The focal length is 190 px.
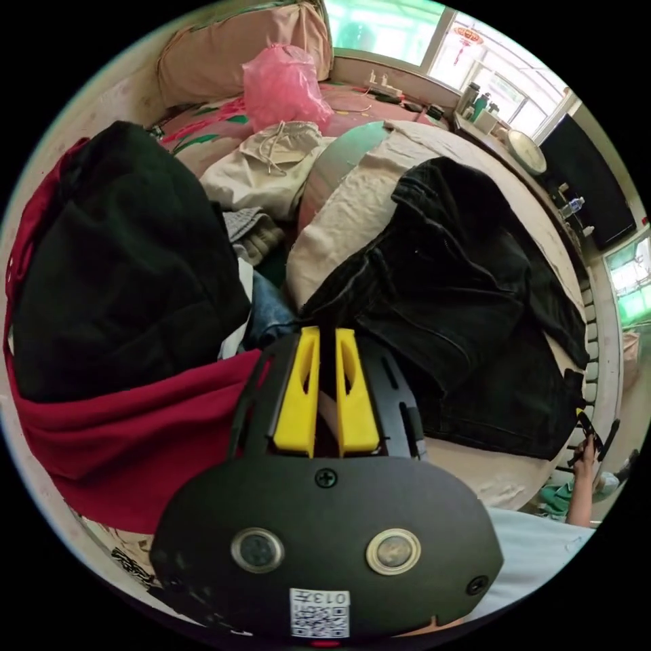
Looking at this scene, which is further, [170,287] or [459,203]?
[459,203]

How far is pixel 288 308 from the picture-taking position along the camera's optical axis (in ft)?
0.813

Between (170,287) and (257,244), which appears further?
(257,244)

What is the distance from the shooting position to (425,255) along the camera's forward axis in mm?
226

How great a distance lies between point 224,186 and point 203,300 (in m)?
0.367

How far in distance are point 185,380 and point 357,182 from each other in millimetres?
390

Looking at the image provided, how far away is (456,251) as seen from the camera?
0.201 meters

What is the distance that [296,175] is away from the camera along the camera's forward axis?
31.8 cm

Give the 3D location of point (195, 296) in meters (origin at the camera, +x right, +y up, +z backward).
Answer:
(-0.097, 0.025, -0.120)

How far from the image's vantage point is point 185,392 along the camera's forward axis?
3.96 inches

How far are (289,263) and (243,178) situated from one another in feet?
1.018

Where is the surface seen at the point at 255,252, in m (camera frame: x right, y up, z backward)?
(-0.131, 0.143, -0.318)

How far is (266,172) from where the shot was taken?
35.7 centimetres

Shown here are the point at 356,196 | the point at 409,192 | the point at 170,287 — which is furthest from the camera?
the point at 356,196

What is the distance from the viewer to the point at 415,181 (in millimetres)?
210

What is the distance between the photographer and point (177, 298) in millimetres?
105

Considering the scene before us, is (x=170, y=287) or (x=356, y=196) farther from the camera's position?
(x=356, y=196)

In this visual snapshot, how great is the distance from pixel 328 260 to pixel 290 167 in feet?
1.064

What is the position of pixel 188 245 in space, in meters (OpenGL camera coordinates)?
(-0.102, 0.062, -0.109)

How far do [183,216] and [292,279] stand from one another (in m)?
0.163

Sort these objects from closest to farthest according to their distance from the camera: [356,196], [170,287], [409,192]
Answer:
[170,287] → [409,192] → [356,196]

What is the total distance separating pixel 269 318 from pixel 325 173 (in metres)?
0.301

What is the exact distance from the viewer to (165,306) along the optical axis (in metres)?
0.097
